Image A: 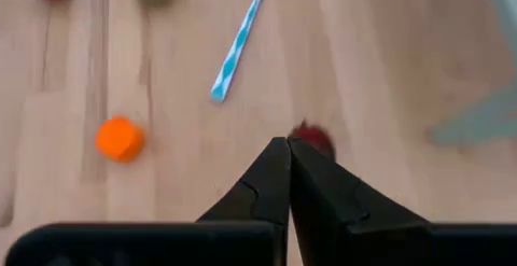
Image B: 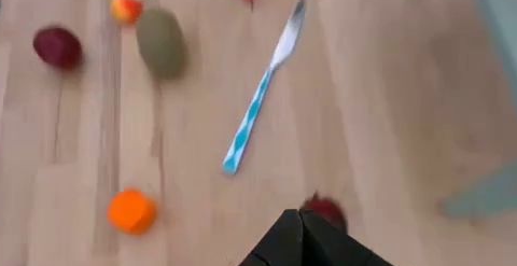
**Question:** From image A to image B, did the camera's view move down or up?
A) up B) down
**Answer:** A) up

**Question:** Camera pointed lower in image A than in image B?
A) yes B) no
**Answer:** A) yes

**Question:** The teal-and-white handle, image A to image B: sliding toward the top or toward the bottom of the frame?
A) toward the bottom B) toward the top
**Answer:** A) toward the bottom

